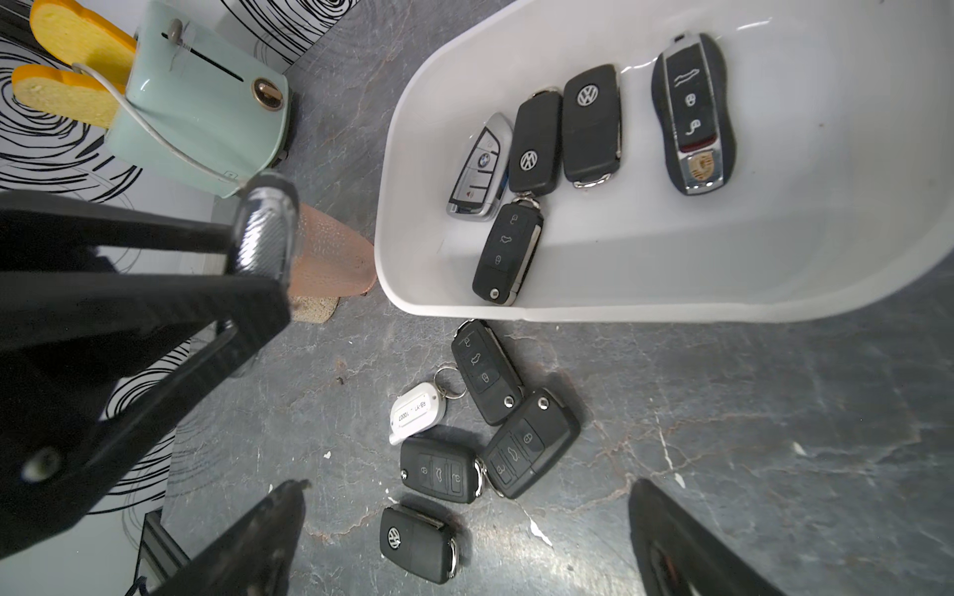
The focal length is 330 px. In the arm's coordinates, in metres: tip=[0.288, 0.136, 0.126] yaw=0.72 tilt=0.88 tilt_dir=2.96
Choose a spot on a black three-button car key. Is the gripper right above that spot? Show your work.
Black three-button car key: pixel (438, 466)
Going straight down, the gripper lands at: (596, 428)
Error right in the picture ≈ -0.100 m
Error up in the picture ≈ -0.032 m
Picture right, in the arm's axes = (cos(yaw), sin(yaw)) = (cos(0.72), sin(0.72)) = (0.752, 0.659)
Picture up, in the arm's axes = (-sin(yaw), cos(yaw)) = (-0.659, 0.752)
Move = error right · picture right + error up · picture up = -0.100 · (0.752, 0.659) + (-0.032) · (-0.659, 0.752) = (-0.054, -0.090) m
Goal = tip + move = (0.288, 0.136) + (-0.054, -0.090) = (0.234, 0.046) m
Distance to move = √((-0.054)² + (-0.090)²) = 0.105 m
Lined up (within 0.02 m)? 0.105 ≥ 0.02, so no
